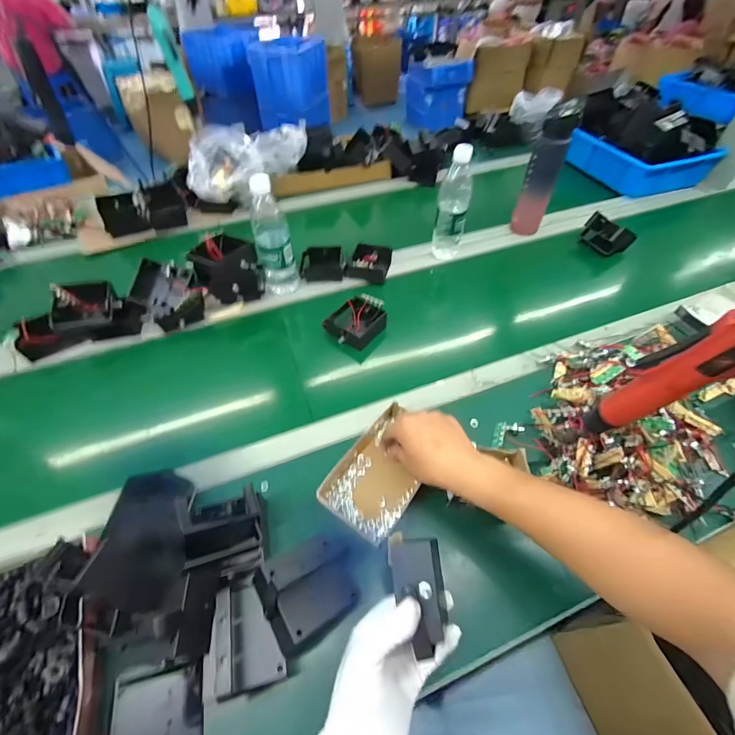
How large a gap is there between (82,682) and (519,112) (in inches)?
62.12

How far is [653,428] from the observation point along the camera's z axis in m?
0.478

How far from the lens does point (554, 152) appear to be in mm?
736

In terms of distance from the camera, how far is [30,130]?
1185mm

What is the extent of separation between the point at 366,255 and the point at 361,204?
1.593 ft

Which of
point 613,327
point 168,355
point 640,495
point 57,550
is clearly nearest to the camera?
point 57,550

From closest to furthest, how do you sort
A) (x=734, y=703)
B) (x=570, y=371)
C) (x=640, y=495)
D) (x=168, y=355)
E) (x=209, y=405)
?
(x=734, y=703), (x=640, y=495), (x=570, y=371), (x=168, y=355), (x=209, y=405)

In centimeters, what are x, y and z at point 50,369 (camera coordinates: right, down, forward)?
(-57.2, 0.3, 63.4)

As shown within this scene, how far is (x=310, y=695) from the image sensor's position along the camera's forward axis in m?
0.389

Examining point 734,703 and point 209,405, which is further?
point 209,405

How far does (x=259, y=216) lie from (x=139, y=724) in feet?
2.187

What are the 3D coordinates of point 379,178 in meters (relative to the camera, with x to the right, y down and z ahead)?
(0.034, -0.556, 1.029)

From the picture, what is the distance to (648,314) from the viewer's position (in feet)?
2.218

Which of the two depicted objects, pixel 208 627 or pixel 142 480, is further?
pixel 142 480

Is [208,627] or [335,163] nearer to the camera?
[208,627]

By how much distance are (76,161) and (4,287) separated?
689mm

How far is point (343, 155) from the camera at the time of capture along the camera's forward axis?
3.219 feet

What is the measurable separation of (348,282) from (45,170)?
3.989 ft

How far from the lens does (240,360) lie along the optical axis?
2.969ft

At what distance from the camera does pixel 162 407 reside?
851 mm

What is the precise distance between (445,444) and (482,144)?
3.821ft

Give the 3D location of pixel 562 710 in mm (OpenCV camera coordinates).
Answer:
(268, 473, 499)

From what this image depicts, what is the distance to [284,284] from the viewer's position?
747 mm
